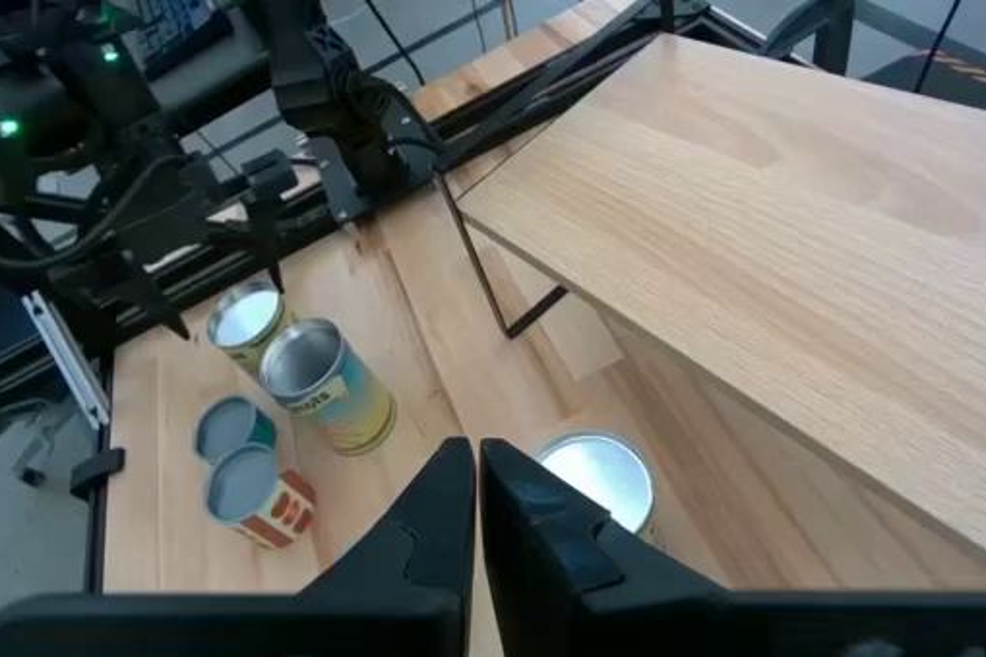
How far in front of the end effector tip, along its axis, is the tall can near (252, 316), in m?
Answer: Something like 0.38 metres.
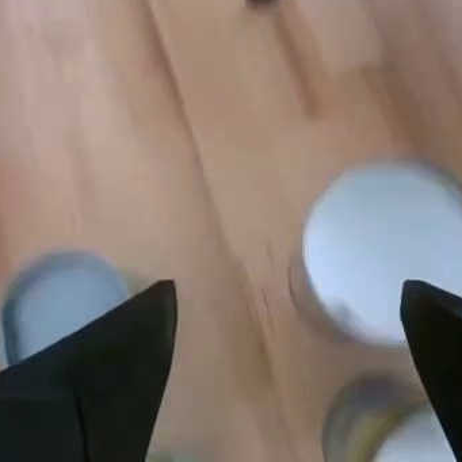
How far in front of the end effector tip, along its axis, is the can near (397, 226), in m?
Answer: Something like 0.05 metres.
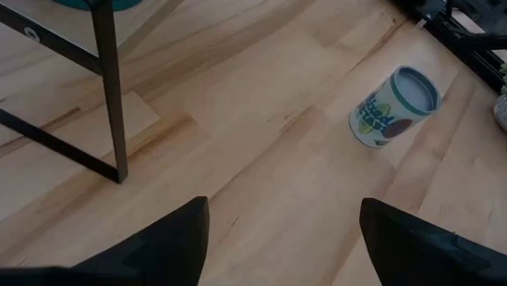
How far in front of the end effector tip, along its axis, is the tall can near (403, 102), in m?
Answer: Something like 0.23 metres.
